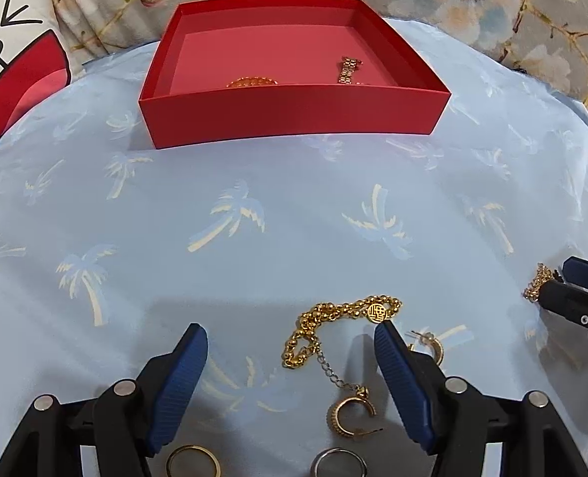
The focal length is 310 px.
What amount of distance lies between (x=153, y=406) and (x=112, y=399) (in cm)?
1.2

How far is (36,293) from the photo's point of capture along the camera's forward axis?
12.5 cm

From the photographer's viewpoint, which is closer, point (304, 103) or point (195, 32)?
point (304, 103)

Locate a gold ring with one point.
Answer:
[193, 467]

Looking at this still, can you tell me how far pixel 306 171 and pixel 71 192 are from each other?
17.3 cm

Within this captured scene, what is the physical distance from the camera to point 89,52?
1.191 ft

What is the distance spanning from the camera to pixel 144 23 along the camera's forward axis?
0.337m

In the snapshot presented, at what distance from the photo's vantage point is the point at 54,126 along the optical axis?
243 millimetres

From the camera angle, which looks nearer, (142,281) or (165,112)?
(142,281)

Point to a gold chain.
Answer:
[348, 70]

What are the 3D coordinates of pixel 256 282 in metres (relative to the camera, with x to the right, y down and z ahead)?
(-0.018, 0.021, 0.143)

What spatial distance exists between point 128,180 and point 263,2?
0.303m

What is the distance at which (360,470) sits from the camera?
0.291 ft

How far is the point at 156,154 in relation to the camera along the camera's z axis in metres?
0.208

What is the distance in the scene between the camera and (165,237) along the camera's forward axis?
0.158 meters

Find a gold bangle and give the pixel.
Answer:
(253, 82)

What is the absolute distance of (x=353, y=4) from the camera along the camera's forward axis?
1.059 feet

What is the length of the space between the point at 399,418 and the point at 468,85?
364 millimetres

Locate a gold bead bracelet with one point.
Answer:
(323, 312)

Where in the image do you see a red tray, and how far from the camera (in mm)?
(289, 119), 216 mm

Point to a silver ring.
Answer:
(338, 472)

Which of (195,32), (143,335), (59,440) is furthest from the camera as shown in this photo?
(195,32)

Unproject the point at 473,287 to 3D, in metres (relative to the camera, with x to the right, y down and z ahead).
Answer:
(0.098, 0.027, 0.146)
